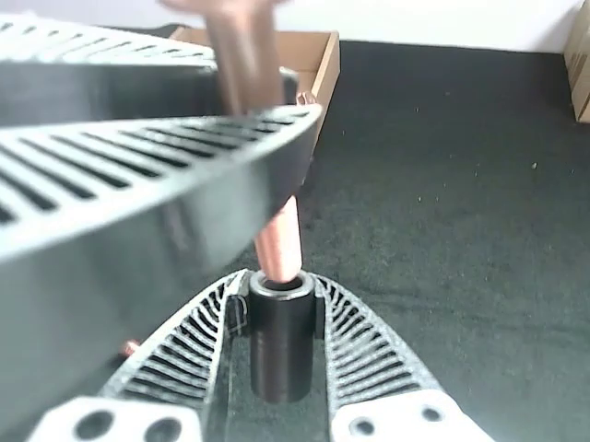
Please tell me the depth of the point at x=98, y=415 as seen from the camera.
Around 2.9 inches
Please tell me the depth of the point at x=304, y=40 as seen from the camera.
Around 14.5 inches
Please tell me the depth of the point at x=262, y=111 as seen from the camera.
Around 2.7 inches
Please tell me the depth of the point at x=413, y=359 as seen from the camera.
Around 3.6 inches
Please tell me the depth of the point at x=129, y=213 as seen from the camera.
Around 1.7 inches
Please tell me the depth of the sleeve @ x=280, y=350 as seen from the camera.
Around 4.6 inches
